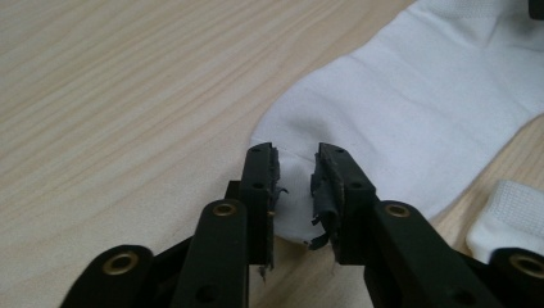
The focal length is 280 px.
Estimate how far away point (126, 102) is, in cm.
13.1
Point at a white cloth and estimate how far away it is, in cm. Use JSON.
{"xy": [422, 102], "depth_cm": 13.2}
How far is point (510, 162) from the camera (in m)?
0.120
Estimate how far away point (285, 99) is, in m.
0.119
